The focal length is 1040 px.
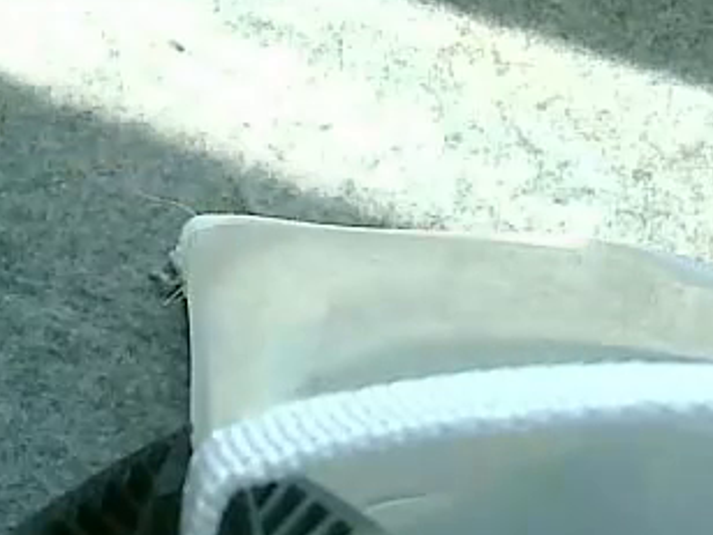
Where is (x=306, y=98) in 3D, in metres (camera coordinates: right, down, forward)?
(-0.016, -0.054, 0.340)

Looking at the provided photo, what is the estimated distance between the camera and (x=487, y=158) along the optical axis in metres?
0.342

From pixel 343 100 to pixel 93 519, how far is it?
243 mm

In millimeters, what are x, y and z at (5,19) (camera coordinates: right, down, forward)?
(-114, -81, 335)

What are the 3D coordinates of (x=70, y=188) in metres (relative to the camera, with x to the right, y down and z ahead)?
(-0.089, -0.025, 0.321)

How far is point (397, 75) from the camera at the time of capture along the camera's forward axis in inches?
13.65

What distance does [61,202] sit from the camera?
0.319 m

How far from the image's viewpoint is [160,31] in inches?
13.38

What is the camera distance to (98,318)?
310 mm

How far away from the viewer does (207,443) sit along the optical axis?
12.5 cm

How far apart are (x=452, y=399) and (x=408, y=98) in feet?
0.748

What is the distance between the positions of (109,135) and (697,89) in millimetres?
191

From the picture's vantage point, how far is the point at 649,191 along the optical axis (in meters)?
0.347

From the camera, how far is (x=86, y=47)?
33.5 centimetres

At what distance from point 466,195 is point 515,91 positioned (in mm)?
40

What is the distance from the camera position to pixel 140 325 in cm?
31.2
